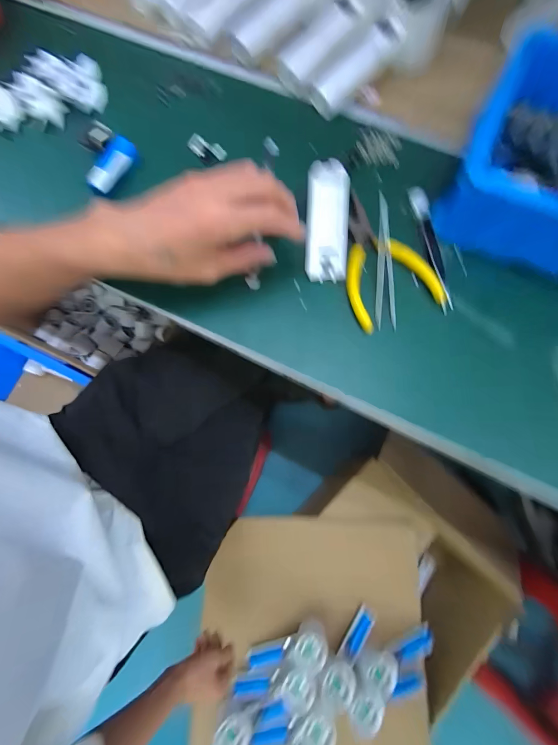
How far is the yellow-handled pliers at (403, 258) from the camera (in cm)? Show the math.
Edges: (359, 201), (360, 327)
Actual span across the view ≈ 12.2 cm
Apparent span = √((360 - 359)² + (327 - 201)²) = 126 px
Focal length ≈ 290 px
Depth = focal length · actual span / apparent span = 290 · 12.2 / 126 = 28.1 cm
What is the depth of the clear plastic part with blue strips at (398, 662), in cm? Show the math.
Edges: (356, 673), (433, 638)
Actual span across the view ≈ 16.3 cm
Apparent span = √((433 - 356)² + (673 - 638)²) = 85 px
Depth = focal length · actual span / apparent span = 290 · 16.3 / 85 = 55.6 cm
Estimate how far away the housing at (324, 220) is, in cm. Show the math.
Edges: (330, 158), (324, 281)
Actual span across the view ≈ 11.9 cm
Apparent span = √((330 - 324)² + (281 - 158)²) = 123 px
Depth = focal length · actual span / apparent span = 290 · 11.9 / 123 = 28.1 cm
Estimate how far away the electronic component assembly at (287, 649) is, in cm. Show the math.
Edges: (247, 653), (328, 655)
Actual span across the view ≈ 15.9 cm
Apparent span = √((328 - 247)² + (655 - 653)²) = 81 px
Depth = focal length · actual span / apparent span = 290 · 15.9 / 81 = 56.9 cm
